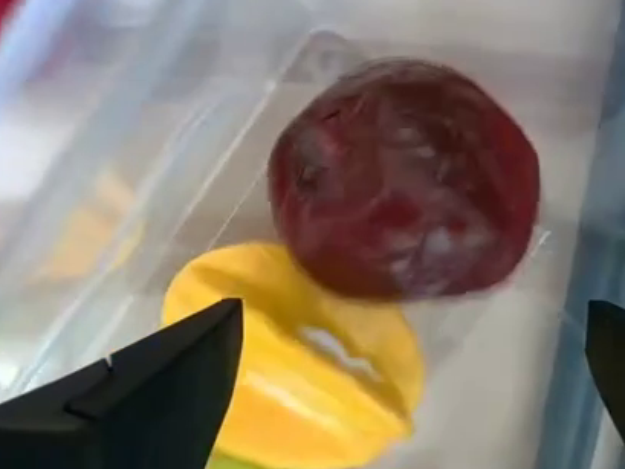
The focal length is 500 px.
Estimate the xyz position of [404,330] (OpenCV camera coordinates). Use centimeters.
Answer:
(3.3, 3.4, 17.5)

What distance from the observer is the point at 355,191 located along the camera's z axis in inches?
5.25

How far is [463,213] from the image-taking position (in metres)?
0.129

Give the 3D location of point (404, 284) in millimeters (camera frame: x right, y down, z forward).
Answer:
(26, 14, 139)

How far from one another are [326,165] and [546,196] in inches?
5.26

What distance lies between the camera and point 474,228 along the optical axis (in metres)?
0.130

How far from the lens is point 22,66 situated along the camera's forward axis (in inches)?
7.42

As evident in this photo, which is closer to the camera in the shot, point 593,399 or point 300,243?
point 300,243

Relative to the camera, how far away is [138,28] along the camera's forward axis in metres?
0.188

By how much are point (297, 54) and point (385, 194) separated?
0.301ft

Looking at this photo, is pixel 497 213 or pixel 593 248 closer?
pixel 497 213

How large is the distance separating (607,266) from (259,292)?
178 millimetres

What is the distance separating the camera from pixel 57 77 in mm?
190

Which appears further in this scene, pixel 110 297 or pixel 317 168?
pixel 110 297

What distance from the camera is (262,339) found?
0.526 feet

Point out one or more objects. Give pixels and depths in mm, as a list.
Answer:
- round dark red fruit [407, 179]: 127 mm
- yellow-orange slice [324, 378]: 161 mm

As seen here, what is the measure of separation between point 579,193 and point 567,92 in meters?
0.048

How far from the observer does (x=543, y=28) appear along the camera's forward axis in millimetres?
198
